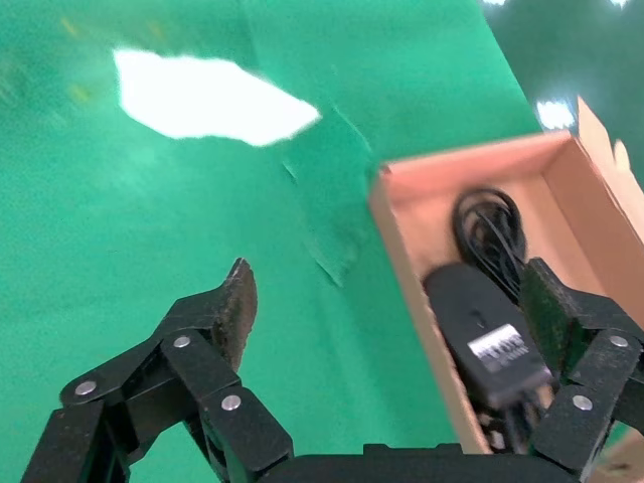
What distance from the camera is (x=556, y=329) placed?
0.381 ft

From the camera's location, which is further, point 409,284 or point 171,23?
point 171,23

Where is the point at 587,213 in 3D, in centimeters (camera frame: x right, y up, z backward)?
(23.1, 2.4, -36.3)

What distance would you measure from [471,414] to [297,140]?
255 millimetres

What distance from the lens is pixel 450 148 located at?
1.319 feet

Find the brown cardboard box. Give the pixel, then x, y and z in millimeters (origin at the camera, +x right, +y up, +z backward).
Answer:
(593, 190), at (230, 43, -353)

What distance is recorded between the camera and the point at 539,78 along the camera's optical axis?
1.35 m

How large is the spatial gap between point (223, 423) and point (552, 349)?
9.3 cm

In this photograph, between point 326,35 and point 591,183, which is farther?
point 326,35

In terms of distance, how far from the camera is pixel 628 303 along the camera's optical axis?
0.34 meters

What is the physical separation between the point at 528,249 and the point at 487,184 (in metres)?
0.07

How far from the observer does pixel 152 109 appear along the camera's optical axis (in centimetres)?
38.1

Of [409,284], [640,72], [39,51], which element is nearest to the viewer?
[409,284]

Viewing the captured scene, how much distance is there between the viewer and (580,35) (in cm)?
121.6

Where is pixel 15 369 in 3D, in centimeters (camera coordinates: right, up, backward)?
(-18.6, -7.9, -28.1)

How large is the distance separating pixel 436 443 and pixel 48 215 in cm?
31.5

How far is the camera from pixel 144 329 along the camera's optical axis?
0.984ft

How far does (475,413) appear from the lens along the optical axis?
0.29 m

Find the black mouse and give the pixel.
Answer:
[487,337]
